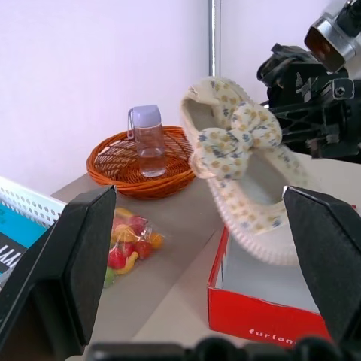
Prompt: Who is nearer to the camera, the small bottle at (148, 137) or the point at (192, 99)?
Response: point at (192, 99)

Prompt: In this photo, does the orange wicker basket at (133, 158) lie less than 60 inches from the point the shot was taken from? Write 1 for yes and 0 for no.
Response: 1

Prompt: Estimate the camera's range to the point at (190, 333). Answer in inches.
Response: 13

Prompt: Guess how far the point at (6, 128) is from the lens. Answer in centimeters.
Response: 58

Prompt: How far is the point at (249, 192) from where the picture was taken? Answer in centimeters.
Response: 24

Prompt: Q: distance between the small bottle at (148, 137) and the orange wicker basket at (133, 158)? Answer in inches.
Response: 4

